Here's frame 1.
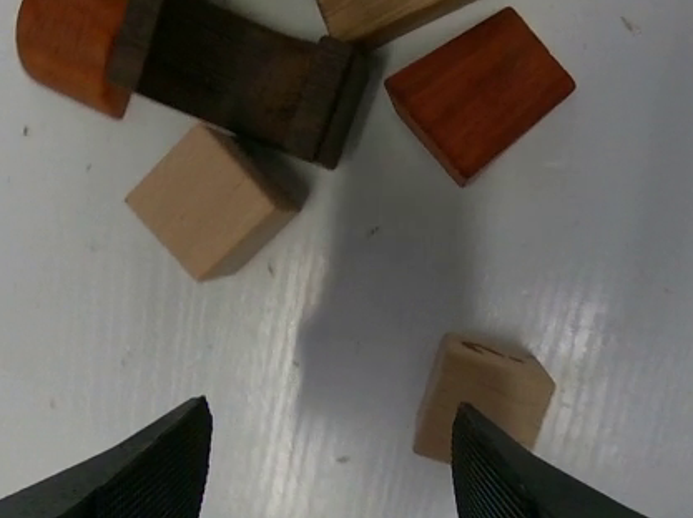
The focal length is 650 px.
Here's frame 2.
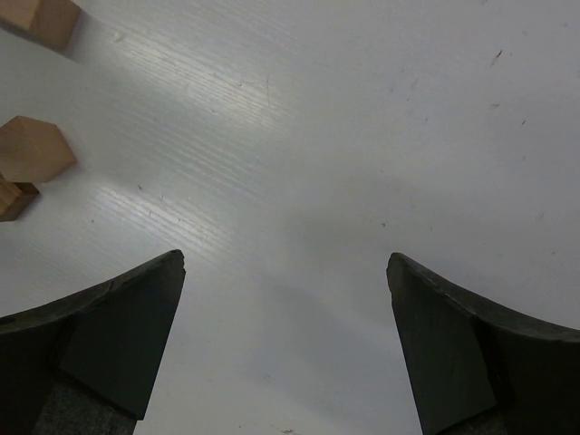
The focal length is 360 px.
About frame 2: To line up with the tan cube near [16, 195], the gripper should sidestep left.
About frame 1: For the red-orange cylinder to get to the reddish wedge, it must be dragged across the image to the right.
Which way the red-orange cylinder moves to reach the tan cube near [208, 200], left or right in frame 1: right.
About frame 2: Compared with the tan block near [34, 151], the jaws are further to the right in the image.
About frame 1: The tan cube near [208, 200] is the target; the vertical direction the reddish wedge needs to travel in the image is down.
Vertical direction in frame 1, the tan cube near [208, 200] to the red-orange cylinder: up.
